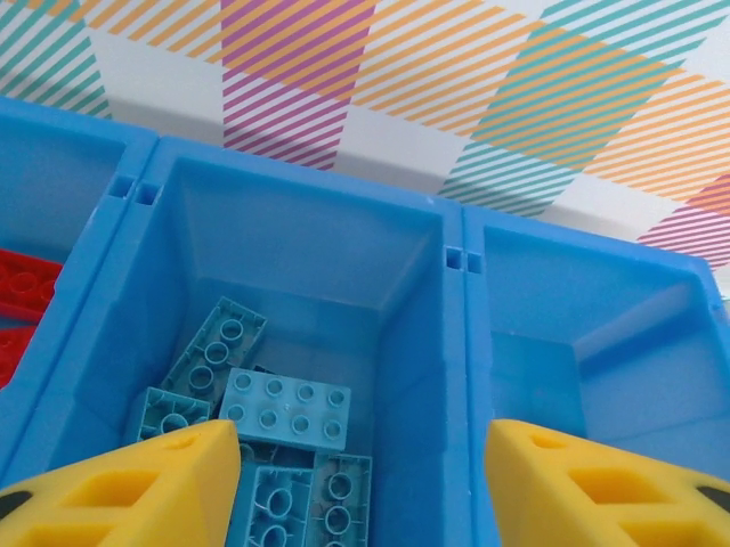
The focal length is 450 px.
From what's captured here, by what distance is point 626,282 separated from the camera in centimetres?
26.0

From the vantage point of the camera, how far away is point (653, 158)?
0.31 meters

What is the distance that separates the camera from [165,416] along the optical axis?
21.3cm

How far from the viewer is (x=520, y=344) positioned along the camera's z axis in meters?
0.33

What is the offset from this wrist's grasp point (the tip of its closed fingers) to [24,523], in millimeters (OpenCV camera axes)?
(-43, -4, -37)

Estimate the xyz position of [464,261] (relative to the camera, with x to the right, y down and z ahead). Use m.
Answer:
(0.051, -0.007, 0.215)

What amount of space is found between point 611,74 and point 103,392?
0.31 meters

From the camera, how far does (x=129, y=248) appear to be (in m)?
0.18

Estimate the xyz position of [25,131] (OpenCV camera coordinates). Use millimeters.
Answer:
(-151, -65, 201)

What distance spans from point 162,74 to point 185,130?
47 mm

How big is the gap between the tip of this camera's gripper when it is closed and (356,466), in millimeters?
166

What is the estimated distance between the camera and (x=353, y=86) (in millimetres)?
294

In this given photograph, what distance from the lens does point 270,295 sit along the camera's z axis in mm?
300

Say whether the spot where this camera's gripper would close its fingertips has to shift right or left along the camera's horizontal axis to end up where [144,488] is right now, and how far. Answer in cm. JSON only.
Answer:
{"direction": "left", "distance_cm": 3.4}

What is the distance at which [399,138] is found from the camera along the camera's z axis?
32.4 centimetres

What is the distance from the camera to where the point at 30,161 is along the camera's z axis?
0.21 m

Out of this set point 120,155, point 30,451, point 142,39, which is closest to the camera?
point 30,451

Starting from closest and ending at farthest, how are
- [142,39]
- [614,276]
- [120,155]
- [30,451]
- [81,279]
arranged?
[30,451] < [81,279] < [120,155] < [614,276] < [142,39]

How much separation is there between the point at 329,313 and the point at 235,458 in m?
0.21

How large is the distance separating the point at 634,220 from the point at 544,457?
35.3 cm

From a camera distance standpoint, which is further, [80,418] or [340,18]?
[340,18]

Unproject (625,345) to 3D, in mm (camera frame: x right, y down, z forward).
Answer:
(174, 46, 289)

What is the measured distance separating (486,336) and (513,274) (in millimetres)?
79

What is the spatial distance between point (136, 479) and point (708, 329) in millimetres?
279

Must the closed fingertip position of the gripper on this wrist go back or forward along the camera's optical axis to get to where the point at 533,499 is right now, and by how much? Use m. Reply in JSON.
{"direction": "back", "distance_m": 0.023}

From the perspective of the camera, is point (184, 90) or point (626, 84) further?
point (184, 90)
